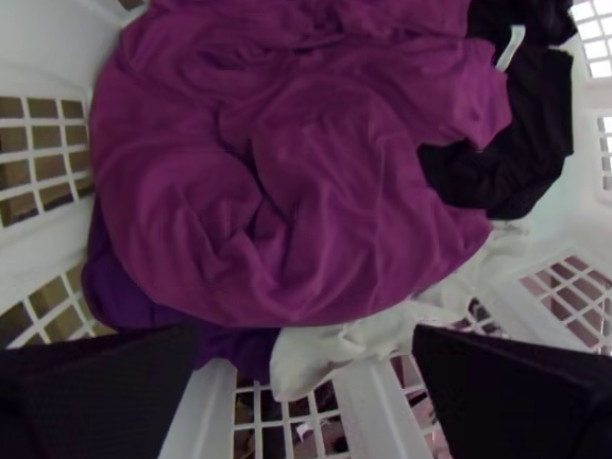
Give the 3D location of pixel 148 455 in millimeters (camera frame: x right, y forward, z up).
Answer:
(-39, 71, -55)

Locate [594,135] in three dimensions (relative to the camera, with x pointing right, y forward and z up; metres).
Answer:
(0.300, 0.285, 0.101)

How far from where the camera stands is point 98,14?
20.5cm

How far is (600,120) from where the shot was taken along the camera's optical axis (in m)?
0.273

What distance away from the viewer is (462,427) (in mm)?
76

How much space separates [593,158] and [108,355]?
427 millimetres

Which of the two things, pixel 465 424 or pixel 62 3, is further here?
pixel 62 3

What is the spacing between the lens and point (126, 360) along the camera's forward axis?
0.216 feet

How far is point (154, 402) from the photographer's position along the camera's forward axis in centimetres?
7.7

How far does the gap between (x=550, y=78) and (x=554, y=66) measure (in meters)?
0.015

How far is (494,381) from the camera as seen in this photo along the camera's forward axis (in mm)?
65

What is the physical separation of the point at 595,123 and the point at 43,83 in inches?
18.82

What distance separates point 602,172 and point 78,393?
0.419 m

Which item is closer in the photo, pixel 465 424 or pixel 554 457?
pixel 554 457

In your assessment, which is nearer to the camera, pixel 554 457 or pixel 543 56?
pixel 554 457

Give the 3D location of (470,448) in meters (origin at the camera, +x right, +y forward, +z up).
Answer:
(0.040, 0.071, -0.053)

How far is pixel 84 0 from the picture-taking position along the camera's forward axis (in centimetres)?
18.3

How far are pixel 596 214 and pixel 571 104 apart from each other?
11.8cm

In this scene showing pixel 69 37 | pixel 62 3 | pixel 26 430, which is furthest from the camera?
pixel 69 37

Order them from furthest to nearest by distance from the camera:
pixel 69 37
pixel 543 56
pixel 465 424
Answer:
pixel 543 56 > pixel 69 37 > pixel 465 424

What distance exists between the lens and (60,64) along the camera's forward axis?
18.6 centimetres

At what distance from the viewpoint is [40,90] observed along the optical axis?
0.573ft

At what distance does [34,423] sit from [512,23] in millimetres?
366
